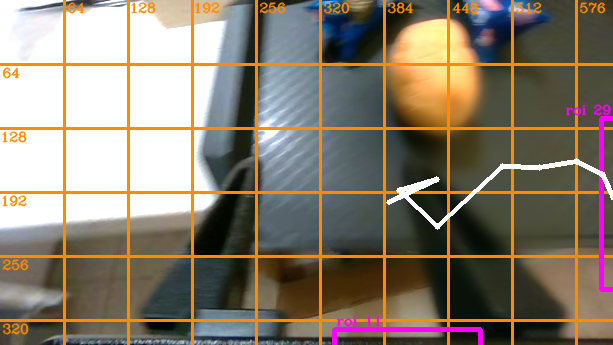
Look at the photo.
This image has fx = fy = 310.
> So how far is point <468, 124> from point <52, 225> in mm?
Close to 363 millimetres.
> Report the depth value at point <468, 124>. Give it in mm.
Roughly 259 millimetres from the viewpoint.
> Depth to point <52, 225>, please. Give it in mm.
259 millimetres or so.
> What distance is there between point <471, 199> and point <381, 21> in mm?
Just about 204 millimetres.
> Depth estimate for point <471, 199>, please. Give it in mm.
Close to 229 millimetres.
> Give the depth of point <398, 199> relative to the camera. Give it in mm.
It's 235 millimetres away.
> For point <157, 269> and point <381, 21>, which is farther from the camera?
I think point <157, 269>.
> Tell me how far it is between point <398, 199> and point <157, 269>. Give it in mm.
1008 millimetres
